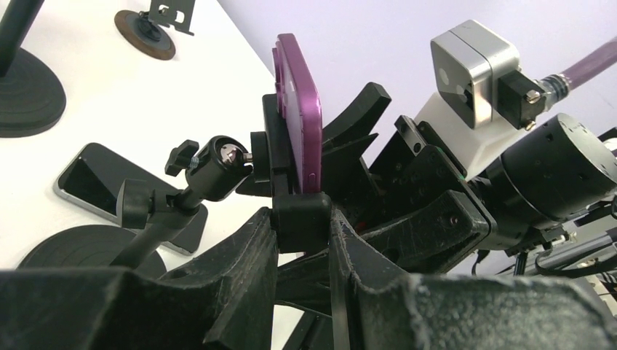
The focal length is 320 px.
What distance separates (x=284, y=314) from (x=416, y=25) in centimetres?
65.5

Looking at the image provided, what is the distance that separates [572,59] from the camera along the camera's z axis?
64.1 cm

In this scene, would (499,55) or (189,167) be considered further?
(189,167)

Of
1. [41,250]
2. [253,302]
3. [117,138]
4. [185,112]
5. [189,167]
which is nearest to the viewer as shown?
[253,302]

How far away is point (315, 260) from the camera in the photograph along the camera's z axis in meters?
0.16

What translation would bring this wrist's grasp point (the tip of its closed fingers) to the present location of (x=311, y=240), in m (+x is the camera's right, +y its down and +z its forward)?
(0.004, 0.010, -0.014)

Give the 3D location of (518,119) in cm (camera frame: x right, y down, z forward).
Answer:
(9.4, -2.7, 14.3)

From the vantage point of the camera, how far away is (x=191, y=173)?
17.3cm

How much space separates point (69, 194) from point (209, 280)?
0.950 ft

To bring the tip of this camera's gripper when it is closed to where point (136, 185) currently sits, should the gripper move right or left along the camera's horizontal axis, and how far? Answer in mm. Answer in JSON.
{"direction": "left", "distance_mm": 98}

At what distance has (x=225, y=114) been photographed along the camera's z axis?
54.9 centimetres

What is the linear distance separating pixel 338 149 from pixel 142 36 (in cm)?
42.2

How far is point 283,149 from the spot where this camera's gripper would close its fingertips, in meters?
0.03

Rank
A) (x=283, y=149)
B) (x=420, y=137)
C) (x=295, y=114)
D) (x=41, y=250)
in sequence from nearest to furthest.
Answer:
(x=295, y=114) < (x=283, y=149) < (x=420, y=137) < (x=41, y=250)

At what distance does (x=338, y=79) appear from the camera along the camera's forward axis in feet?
2.59

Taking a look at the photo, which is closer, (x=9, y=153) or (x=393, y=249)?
(x=393, y=249)

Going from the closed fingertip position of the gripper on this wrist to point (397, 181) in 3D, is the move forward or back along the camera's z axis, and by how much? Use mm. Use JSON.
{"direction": "forward", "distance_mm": 48}

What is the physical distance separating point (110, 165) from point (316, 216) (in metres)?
0.29

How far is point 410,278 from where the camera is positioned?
0.110ft

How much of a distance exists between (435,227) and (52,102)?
0.36m

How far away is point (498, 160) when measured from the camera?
0.719 feet

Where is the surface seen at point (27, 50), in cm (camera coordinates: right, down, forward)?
(-30.3, -13.6, 33.2)

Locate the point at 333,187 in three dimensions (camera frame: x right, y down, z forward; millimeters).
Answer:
(16, 7, 244)

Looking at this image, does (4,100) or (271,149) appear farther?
(4,100)

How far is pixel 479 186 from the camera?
0.727 feet

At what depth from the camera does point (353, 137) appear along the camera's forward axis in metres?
0.22

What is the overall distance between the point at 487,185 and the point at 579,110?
673mm
